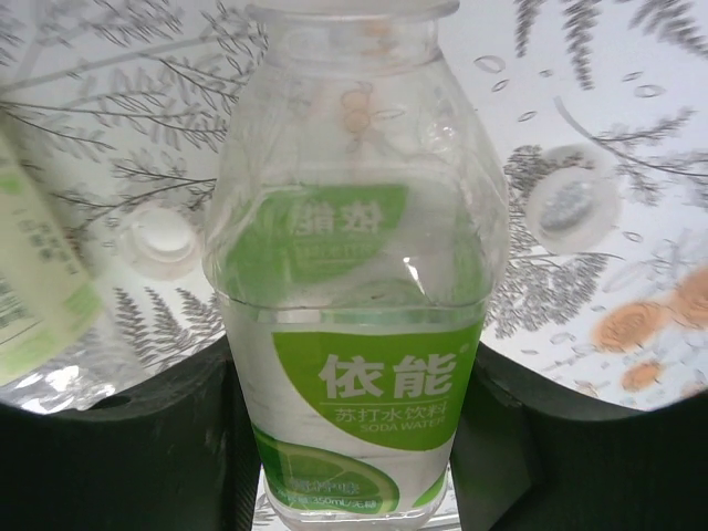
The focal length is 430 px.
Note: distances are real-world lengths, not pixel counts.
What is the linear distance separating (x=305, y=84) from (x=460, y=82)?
0.173ft

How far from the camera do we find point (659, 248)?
0.186m

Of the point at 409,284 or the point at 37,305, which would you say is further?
the point at 37,305

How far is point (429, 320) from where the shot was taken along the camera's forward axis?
0.260 ft

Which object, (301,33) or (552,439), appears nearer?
(552,439)

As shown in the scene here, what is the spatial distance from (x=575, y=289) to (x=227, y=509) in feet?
0.553

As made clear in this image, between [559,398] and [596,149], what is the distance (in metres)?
0.121

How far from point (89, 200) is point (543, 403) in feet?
0.539

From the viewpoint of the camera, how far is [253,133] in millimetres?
152

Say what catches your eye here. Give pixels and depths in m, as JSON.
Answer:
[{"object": "cloth", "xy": [620, 89], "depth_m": 0.152}, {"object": "green-label bottle", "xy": [352, 288], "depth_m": 0.077}]

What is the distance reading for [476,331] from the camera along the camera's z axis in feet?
0.285

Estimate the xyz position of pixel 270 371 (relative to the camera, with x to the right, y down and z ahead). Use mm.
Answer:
(-16, 21, 87)

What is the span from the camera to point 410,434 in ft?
0.313

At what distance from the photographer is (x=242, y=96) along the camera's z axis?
14.6 centimetres

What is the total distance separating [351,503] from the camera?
108mm

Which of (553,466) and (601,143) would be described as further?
(601,143)

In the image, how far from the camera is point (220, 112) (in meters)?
0.148

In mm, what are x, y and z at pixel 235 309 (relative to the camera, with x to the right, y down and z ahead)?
(-22, 8, 83)
